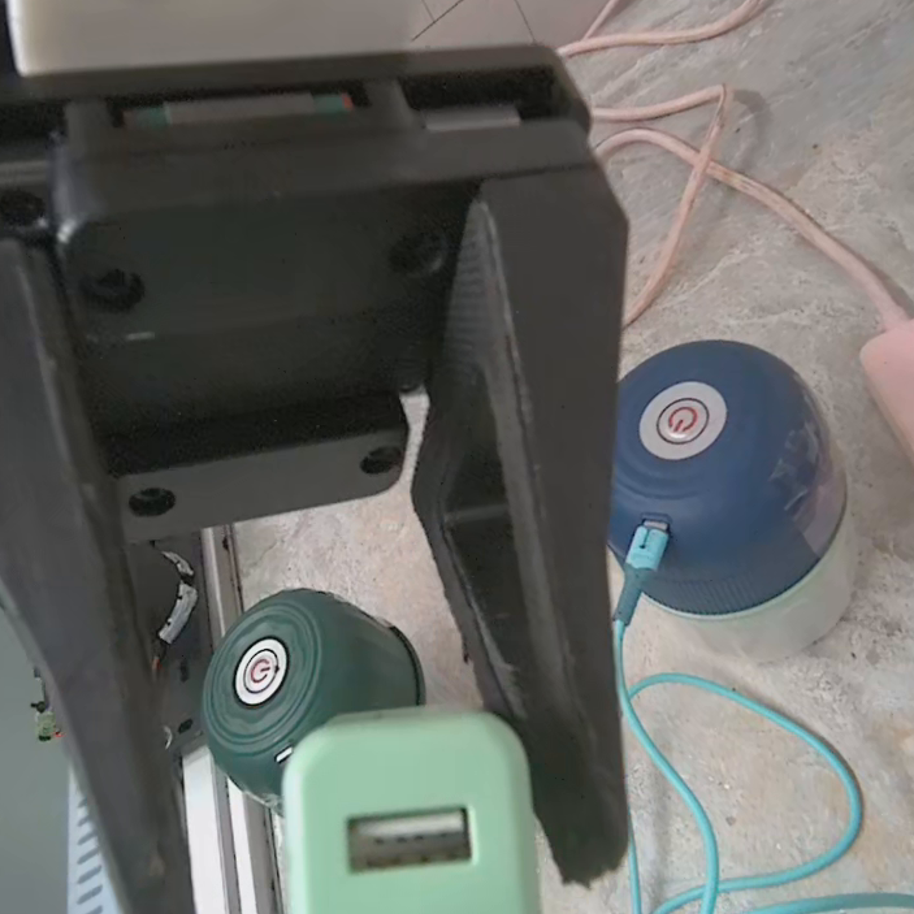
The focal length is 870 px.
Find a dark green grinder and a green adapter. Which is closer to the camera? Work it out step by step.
Dark green grinder: at (310, 659), depth ≈ 35.1 cm
Green adapter: at (404, 817), depth ≈ 8.7 cm
Depths: 8.7 < 35.1
Closer to the camera: green adapter
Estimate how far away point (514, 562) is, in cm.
12.9
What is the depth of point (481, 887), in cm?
8.5
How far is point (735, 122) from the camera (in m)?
0.525
